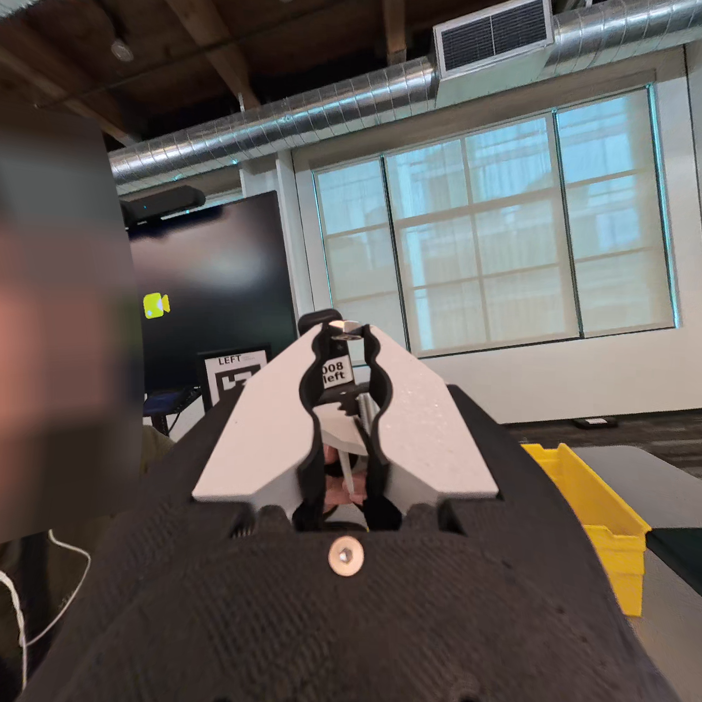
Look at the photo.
- Estimate, in the real 3D scene, the distance from point column 249, row 114 to the dark screen at column 227, row 265. (in meters) Answer in JSON.
- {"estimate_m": 1.54}
- I want the one farther from the camera, the white printed label at column 334, row 371 or the dark screen at column 227, row 265. Answer in JSON.
- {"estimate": "dark screen"}
- Tell me how far into the scene the headed marker card at column 233, row 374 sits, measured from the camera. (in meters) Answer in JSON.
- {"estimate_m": 0.92}
- Point column 249, row 114 or point column 142, row 225, farther from camera? Answer in JSON.
- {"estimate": "point column 249, row 114"}
